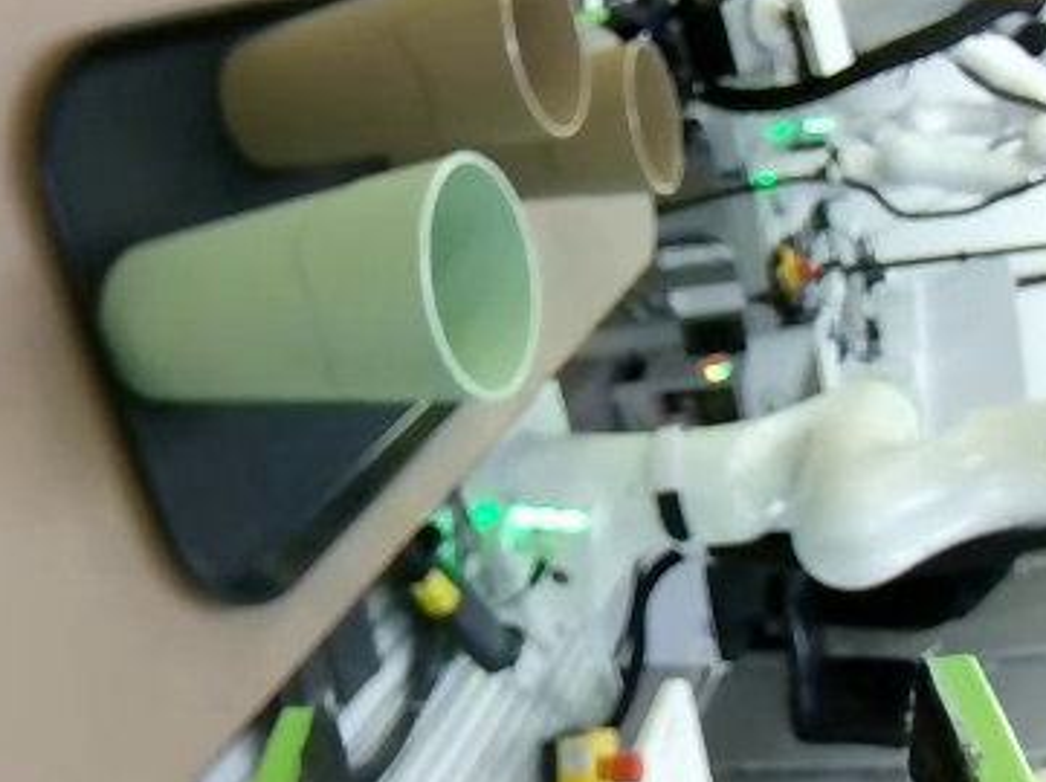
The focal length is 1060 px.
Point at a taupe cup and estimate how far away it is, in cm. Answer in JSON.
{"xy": [424, 68], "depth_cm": 42.2}
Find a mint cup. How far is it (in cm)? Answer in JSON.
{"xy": [381, 288], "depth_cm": 33.1}
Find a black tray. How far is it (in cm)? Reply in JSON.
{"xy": [250, 482], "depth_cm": 47.5}
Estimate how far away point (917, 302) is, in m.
2.51
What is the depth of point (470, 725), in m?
0.92
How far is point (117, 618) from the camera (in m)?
0.39
